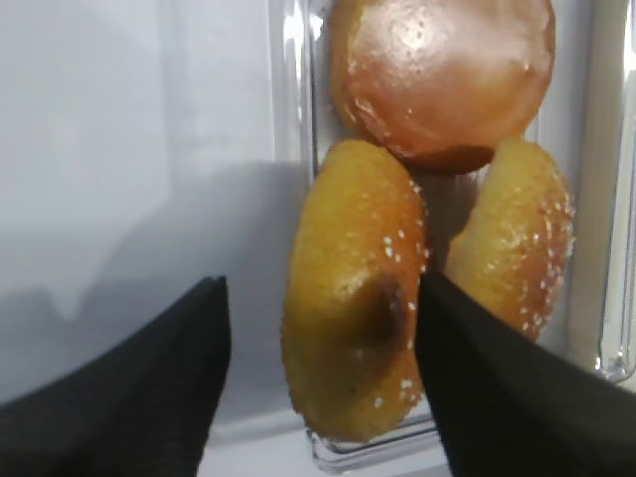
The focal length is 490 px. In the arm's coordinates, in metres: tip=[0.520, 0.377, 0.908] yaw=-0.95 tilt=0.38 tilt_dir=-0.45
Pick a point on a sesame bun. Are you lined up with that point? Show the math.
Sesame bun: at (353, 288)
Where the gripper would land: (323, 327)
Error right in the image ≈ 0.008 m
Error up in the image ≈ 0.009 m
Image right, in the arm's axes = (cos(yaw), sin(yaw)) = (cos(-0.95), sin(-0.95)) = (0.582, -0.813)
Image up, in the arm's axes = (-sin(yaw), cos(yaw)) = (0.813, 0.582)
Move = error right × image right + error up × image up = 0.008 × (0.582, -0.813) + 0.009 × (0.813, 0.582) = (0.012, -0.001) m
New position = tip + move = (0.520, 0.377) + (0.012, -0.001) = (0.532, 0.376) m
Distance to move = √(0.012² + (-0.001)²) = 0.012 m
Lined up (within 0.02 m)? 0.012 < 0.02, so yes
